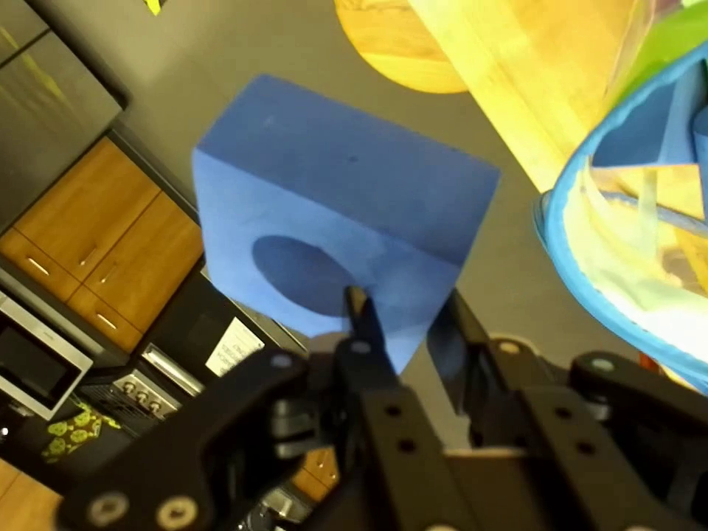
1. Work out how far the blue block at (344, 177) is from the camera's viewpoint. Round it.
6 inches
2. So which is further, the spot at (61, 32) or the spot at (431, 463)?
the spot at (61, 32)
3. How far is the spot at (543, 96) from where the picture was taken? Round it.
21 inches
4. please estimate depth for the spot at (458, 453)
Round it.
4 inches
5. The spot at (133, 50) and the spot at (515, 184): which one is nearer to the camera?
the spot at (515, 184)
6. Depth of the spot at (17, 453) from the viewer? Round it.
92 inches
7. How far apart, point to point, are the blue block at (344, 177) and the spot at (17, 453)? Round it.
110 inches
